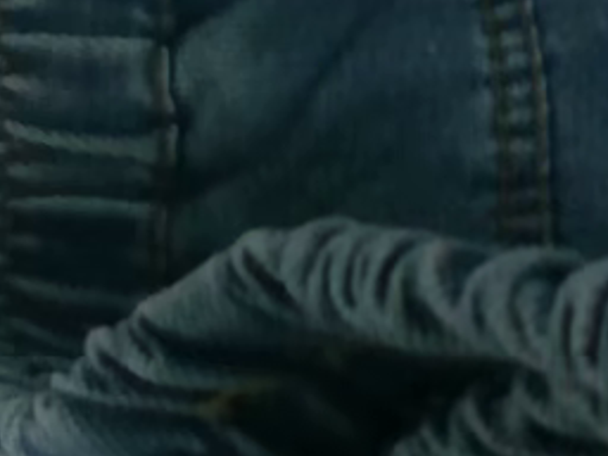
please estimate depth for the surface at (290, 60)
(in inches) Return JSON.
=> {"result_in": 8.8}
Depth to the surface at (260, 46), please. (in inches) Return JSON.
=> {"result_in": 8.8}
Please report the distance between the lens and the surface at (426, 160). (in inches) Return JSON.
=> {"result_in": 9.0}
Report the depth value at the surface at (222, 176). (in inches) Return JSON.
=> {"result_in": 8.7}
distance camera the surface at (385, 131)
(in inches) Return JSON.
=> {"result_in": 8.9}
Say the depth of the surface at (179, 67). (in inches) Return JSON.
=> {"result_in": 8.7}
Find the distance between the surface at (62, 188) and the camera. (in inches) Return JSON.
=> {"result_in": 8.3}
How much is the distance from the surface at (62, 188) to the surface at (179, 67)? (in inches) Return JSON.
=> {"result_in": 1.0}
